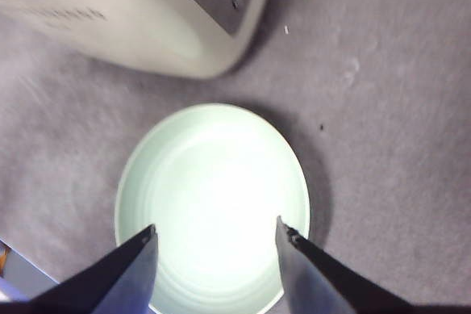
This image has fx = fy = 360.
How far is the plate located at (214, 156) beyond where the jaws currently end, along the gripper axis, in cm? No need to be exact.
21 cm.
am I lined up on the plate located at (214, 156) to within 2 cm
No.
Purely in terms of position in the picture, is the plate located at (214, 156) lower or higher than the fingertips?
Higher.
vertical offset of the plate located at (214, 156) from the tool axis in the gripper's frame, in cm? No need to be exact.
5 cm down.
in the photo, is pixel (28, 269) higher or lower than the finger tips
Lower.
